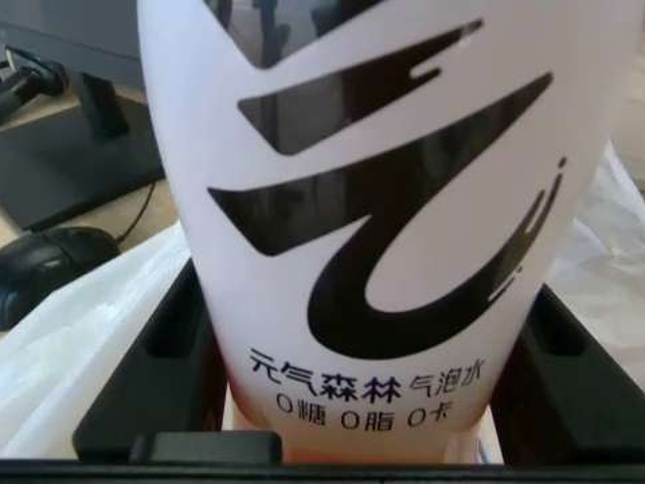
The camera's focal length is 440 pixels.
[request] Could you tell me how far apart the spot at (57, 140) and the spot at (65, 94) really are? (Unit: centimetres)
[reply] 15.7 cm
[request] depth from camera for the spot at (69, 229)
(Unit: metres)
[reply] 0.272 m
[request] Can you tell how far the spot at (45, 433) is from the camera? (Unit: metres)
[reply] 0.097 m
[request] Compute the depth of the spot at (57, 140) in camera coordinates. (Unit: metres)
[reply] 0.401 m
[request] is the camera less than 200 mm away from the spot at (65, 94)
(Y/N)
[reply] N
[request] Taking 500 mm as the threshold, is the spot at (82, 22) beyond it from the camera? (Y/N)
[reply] N
